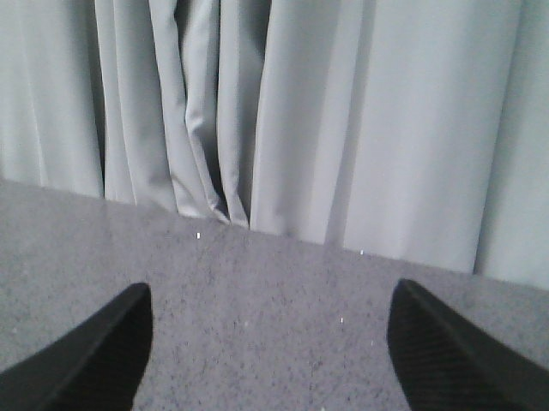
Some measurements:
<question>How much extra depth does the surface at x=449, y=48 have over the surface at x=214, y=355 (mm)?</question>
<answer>92</answer>
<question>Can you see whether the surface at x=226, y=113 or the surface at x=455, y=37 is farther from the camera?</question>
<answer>surface at x=226, y=113</answer>
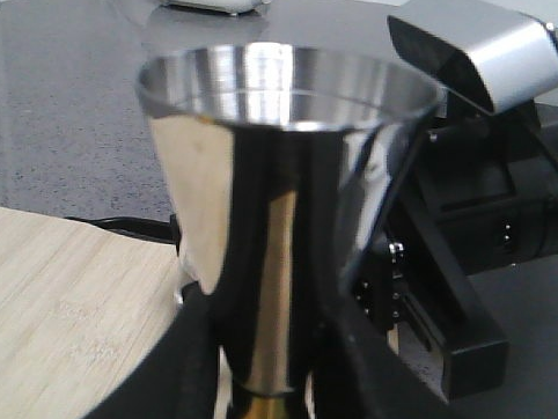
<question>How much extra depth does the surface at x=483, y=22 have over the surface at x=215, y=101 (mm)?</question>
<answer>75</answer>
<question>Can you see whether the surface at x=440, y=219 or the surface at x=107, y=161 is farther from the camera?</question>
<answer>surface at x=107, y=161</answer>
